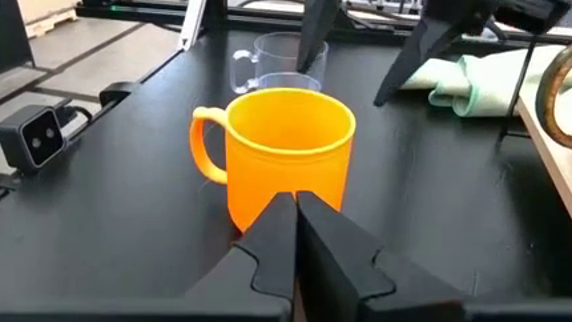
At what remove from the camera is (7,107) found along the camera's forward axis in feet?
6.95

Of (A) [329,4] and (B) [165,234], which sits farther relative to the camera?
(B) [165,234]

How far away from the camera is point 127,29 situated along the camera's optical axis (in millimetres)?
3151

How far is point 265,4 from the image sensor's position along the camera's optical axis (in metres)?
0.79

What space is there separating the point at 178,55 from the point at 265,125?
332mm

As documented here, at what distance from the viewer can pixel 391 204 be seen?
35.8 centimetres

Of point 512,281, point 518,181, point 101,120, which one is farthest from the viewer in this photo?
point 101,120

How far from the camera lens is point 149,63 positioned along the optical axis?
2.63 meters

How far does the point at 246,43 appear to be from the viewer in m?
0.65

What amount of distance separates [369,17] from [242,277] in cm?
71.3

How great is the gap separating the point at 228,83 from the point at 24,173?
0.25 metres

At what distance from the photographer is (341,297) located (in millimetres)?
70

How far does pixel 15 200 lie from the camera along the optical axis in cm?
33.9

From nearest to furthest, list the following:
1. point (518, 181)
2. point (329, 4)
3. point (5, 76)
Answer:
point (329, 4) → point (518, 181) → point (5, 76)

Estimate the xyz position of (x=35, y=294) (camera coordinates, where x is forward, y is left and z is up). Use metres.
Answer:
(0.269, 0.160, -0.085)

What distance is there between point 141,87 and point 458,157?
1.188 ft

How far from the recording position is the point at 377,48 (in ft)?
2.11

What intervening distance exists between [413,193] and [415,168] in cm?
3.9

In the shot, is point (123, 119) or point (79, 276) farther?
point (123, 119)

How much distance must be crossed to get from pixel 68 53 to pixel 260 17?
8.175 ft

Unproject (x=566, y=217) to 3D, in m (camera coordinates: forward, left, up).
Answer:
(0.354, -0.216, -0.043)

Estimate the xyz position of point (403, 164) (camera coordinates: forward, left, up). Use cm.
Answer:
(40.3, -10.6, -0.2)

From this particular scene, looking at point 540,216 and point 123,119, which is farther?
point 123,119
